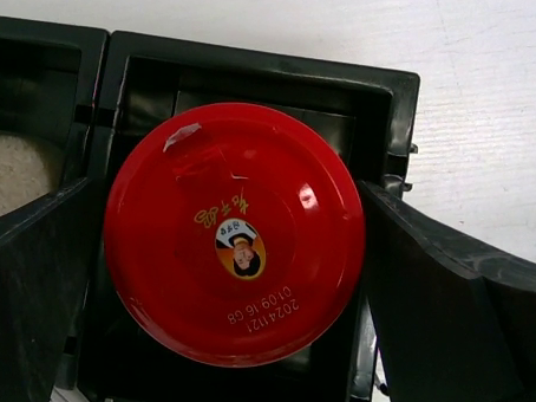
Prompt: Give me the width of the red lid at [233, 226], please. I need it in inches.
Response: Just about 2.7 inches.

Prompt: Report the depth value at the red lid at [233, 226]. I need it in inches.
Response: Around 4.8 inches.

